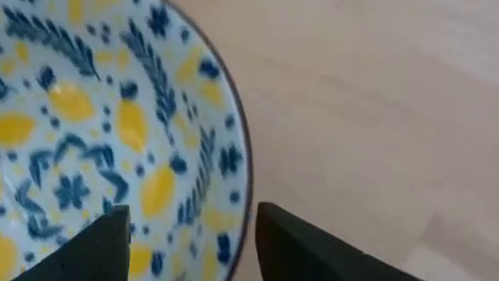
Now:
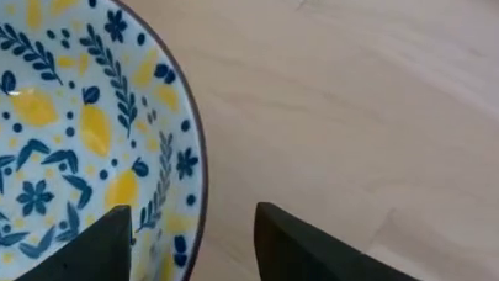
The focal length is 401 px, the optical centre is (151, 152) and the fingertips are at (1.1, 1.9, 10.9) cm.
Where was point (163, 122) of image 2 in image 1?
[204, 118]
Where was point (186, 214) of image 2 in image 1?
[229, 211]
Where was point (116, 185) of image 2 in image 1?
[153, 181]
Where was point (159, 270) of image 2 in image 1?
[200, 267]
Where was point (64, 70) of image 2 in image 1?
[103, 66]
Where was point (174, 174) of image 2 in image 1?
[216, 171]
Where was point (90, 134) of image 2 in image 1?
[127, 130]
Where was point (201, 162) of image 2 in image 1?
[246, 158]
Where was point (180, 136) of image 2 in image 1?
[223, 132]
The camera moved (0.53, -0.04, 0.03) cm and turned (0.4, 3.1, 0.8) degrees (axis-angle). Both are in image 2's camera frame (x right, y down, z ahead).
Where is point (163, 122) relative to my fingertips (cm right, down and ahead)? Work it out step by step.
In image 1: (204, 118)
Lens distortion: small
Without the rotation = (204, 118) rotated by (-0.4, -3.1, -0.8) degrees = (182, 120)
Disparity in x = 182 - 163 = 19 px
Pixels from centre = 182 - 151 = 31 px
Depth = (focal length × move right - pixels from centre × move ahead) / disparity = (401 × 0.53 - 31 × 0.03) / 19 = (212.53 - 0.93) / 19 = 211.6 / 19 = 11.1 cm
Right of the camera = (x - centre x) × depth / focal length = (163 - 151) × 11.1 / 401 = 0.3 cm
Down from the camera = (y - centre y) × depth / focal length = (122 - 152) × 11.1 / 401 = -0.8 cm
From the fingertips = (right, down, depth) - fingertips = (0.3, -0.8, 11.1) - (1.1, 1.9, 10.9) = (-0.8, -2.7, 0.2) cm
Is that point where the fingertips would close? no
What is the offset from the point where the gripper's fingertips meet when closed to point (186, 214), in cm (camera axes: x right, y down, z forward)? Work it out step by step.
In image 1: (229, 211)
Lens distortion: small
Without the rotation = (229, 211) rotated by (-0.4, -3.1, -0.8) degrees = (208, 212)
Disparity in x = 208 - 186 = 22 px
Pixels from centre = 208 - 151 = 57 px
Depth = (focal length × move right - pixels from centre × move ahead) / disparity = (401 × 0.53 - 57 × 0.03) / 22 = (212.53 - 1.71) / 22 = 210.82 / 22 = 9.6 cm
Right of the camera = (x - centre x) × depth / focal length = (186 - 151) × 9.6 / 401 = 0.8 cm
Down from the camera = (y - centre y) × depth / focal length = (214 - 152) × 9.6 / 401 = 1.5 cm
From the fingertips = (right, down, depth) - fingertips = (0.8, 1.5, 9.6) - (1.1, 1.9, 10.9) = (-0.3, -0.4, -1.3) cm
Is that point where the fingertips would close? yes
